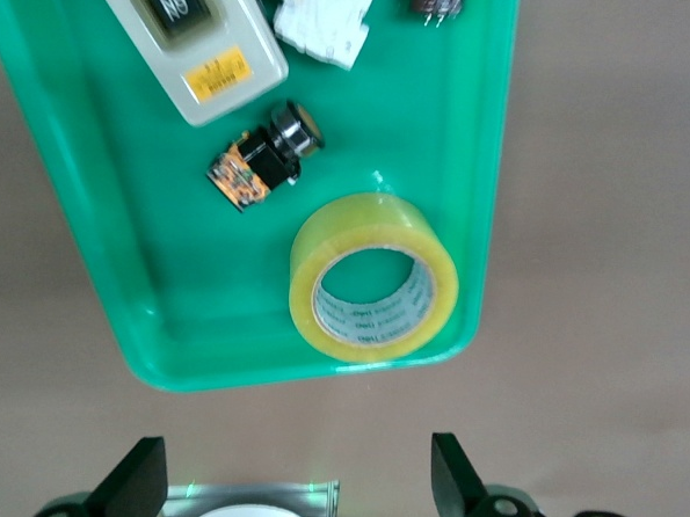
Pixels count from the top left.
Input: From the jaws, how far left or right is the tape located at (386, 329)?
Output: Around 51 millimetres right.
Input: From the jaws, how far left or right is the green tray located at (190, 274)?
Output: Around 89 millimetres left.
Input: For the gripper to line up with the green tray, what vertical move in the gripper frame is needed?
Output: That's 48 millimetres up, gripper frame.
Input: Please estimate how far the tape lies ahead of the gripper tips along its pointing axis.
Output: Roughly 160 millimetres.
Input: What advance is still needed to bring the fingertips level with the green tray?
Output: I'd say 162 millimetres.
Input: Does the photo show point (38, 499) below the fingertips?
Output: Yes.
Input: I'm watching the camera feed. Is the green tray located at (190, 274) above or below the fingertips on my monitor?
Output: In the image, the green tray located at (190, 274) is above the fingertips.
